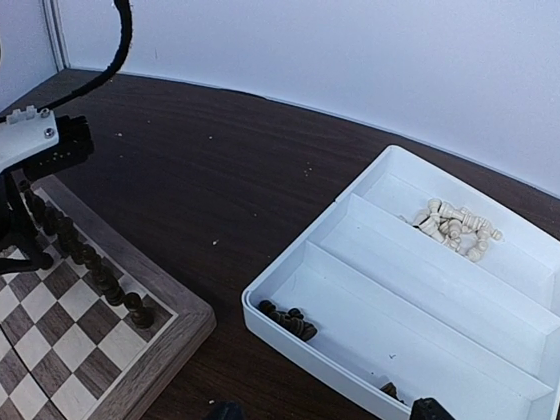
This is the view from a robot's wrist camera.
The along-axis distance from the fingertips to the dark pawn seen at (142,319) works out to 4.5 in.
The dark pawn seen at (142,319) is positioned to the gripper's left.
The sideways correction needed to align the end effector with the white tray seen at (491,324) is 6.5 in right.
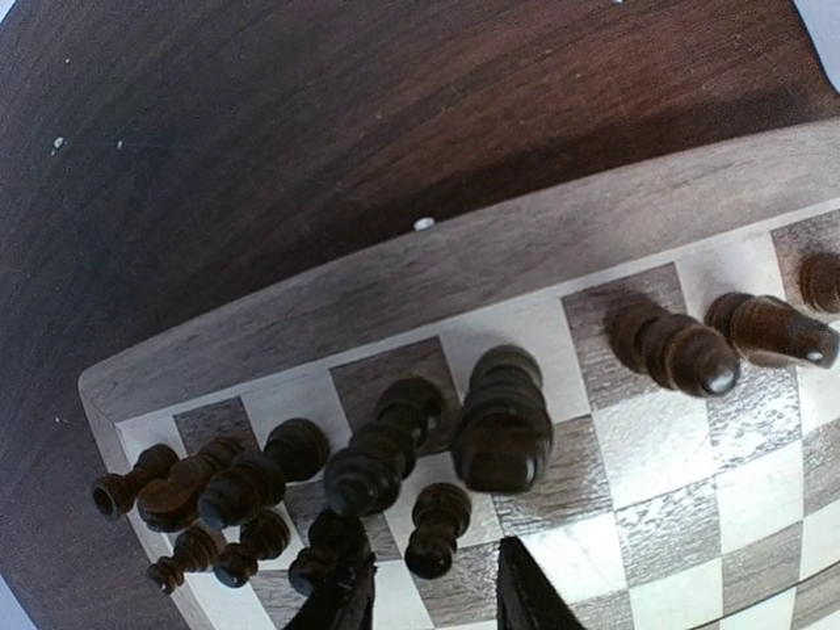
The along-axis distance from the fingertips to the board seen at (680,511) works out to 0.4 in.
The board seen at (680,511) is positioned to the gripper's right.
The sideways correction needed to align the end effector with the dark pawn seen at (295,452) is 1.4 in left.
